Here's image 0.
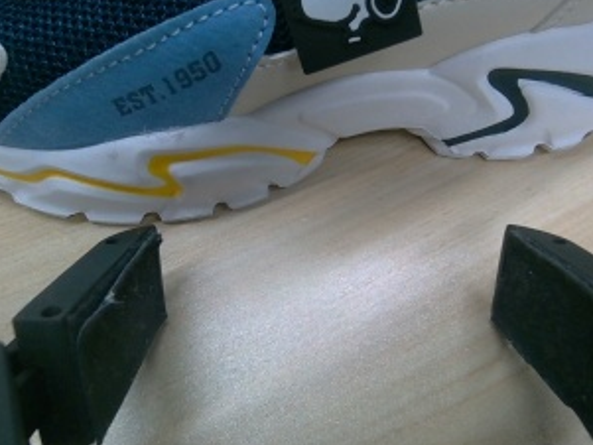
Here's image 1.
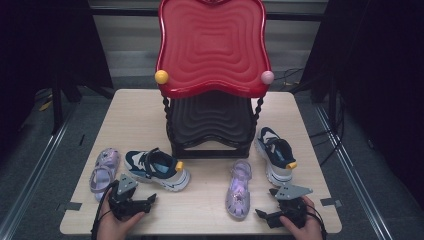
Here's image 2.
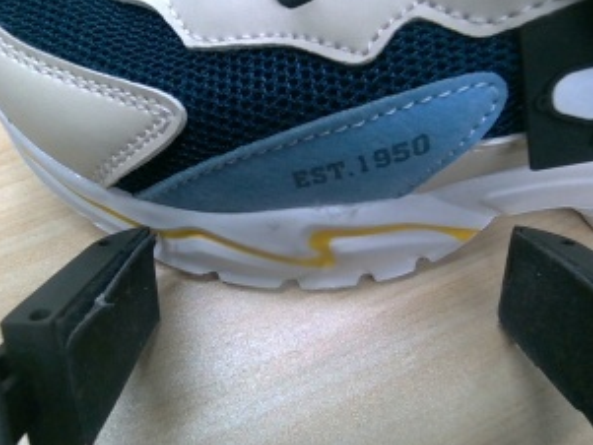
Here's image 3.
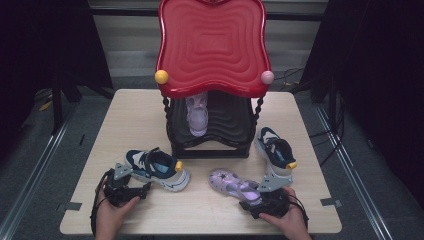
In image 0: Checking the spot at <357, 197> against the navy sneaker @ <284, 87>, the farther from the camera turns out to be the spot at <357, 197>.
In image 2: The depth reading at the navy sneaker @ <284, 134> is 7 centimeters.
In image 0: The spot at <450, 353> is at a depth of 10 centimeters.
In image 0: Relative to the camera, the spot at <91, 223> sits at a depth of 11 centimeters.
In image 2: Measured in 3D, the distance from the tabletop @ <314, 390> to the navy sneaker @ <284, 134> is 6 centimeters.
